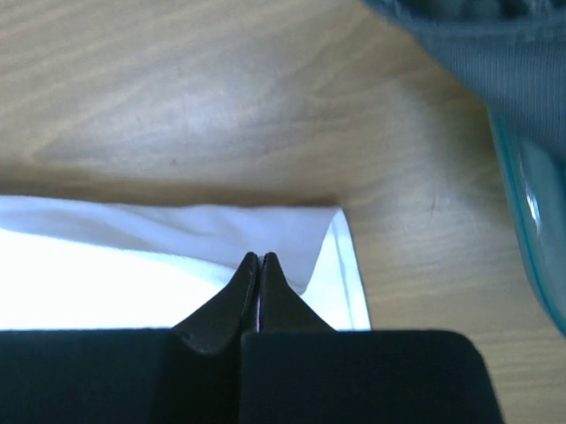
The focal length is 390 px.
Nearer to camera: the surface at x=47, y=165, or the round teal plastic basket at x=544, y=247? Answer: round teal plastic basket at x=544, y=247
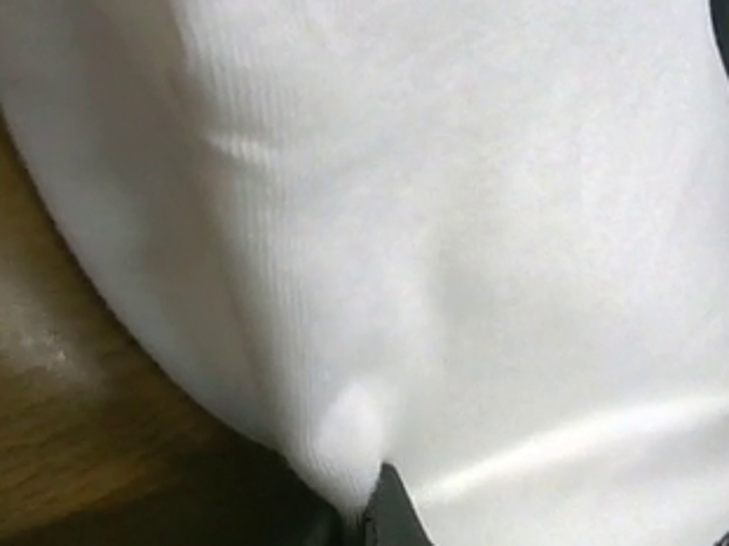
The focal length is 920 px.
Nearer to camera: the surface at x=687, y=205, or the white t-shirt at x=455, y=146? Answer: white t-shirt at x=455, y=146
